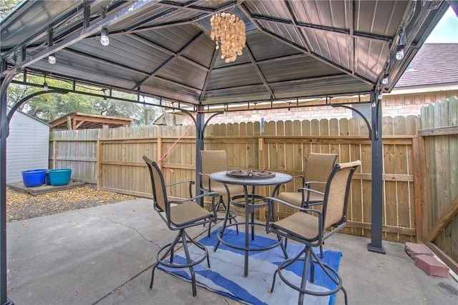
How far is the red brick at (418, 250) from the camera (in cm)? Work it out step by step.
Endpoints: (404, 250), (433, 253)
Actual size ≈ 34.4 cm
Size in the image = √((433 - 404)² + (253 - 250)²) = 29 px
Focal length ≈ 210 px
Depth = focal length × actual size / size in the image = 210 × 34.4 / 29 = 249.1 cm
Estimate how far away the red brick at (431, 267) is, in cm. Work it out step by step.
Endpoints: (416, 255), (447, 277)
Actual size ≈ 39.3 cm
Size in the image = √((447 - 416)² + (277 - 255)²) = 38 px
Depth = focal length × actual size / size in the image = 210 × 39.3 / 38 = 217.2 cm
